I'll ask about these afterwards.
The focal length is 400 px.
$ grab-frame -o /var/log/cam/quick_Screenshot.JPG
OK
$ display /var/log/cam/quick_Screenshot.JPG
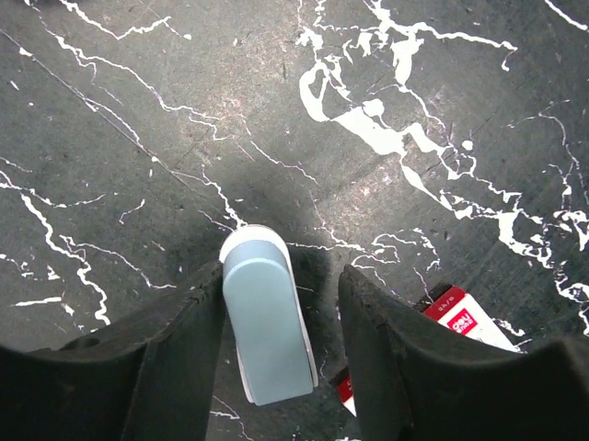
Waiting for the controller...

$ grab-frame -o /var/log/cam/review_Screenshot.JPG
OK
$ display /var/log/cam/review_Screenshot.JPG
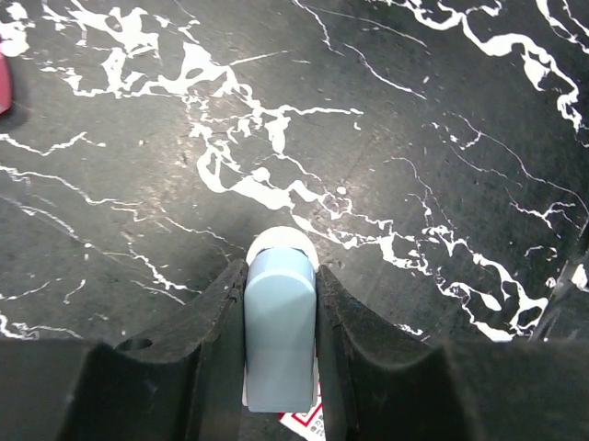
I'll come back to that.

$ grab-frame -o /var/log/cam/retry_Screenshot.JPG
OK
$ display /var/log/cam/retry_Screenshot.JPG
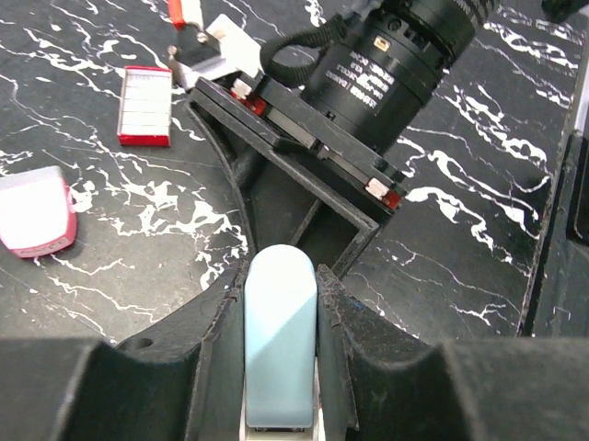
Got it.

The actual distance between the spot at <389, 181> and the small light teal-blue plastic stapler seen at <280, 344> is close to 3.6 in.
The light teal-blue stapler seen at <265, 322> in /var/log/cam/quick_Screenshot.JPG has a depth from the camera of 4.9 in.
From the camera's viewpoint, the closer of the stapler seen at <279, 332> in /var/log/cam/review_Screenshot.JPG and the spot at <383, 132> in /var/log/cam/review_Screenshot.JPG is the stapler seen at <279, 332> in /var/log/cam/review_Screenshot.JPG.
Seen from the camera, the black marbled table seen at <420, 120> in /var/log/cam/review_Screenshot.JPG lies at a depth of 8.7 in.
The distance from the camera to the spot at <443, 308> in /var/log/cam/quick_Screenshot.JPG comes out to 6.4 in.
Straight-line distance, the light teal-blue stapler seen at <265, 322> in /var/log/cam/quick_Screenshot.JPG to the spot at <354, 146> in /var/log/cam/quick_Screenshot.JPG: 3.1 in.
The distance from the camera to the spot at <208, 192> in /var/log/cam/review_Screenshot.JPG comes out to 7.7 in.
